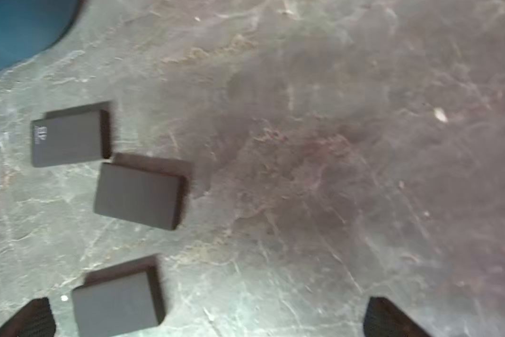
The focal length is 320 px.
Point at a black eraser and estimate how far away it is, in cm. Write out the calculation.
Position in the image: (139, 196)
Edge pixels: (134, 221), (143, 171)
Apparent size = √((143 − 134)² + (221 − 171)²) = 51 px
Actual size ≈ 2.4 cm
Distance from the camera = focal length × actual size ÷ apparent size = 320 × 2.4 ÷ 51 = 15.1 cm
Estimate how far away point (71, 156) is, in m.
0.172
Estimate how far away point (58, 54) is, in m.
0.192
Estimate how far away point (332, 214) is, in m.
0.145
